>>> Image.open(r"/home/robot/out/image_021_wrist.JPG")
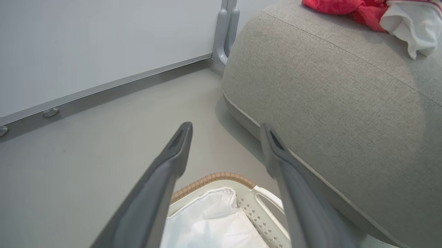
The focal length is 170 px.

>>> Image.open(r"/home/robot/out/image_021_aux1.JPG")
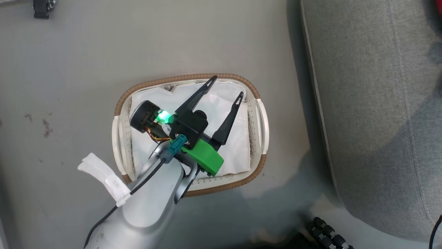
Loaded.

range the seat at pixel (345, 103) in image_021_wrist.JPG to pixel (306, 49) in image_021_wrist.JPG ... 11 centimetres
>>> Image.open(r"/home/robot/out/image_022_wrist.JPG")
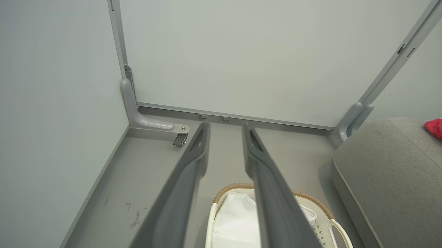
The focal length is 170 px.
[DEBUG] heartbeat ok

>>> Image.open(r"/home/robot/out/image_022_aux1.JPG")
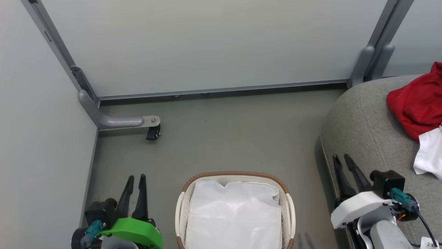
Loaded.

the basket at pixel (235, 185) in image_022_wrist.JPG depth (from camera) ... 41 centimetres
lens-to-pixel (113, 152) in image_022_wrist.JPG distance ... 50 centimetres
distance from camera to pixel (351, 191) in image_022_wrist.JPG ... 50 centimetres
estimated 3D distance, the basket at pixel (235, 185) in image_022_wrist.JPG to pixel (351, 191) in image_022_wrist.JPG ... 38 centimetres
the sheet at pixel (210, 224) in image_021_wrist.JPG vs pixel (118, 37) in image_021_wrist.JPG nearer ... The sheet at pixel (210, 224) in image_021_wrist.JPG
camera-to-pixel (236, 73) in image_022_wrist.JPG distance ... 63 centimetres
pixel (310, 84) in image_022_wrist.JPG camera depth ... 67 centimetres
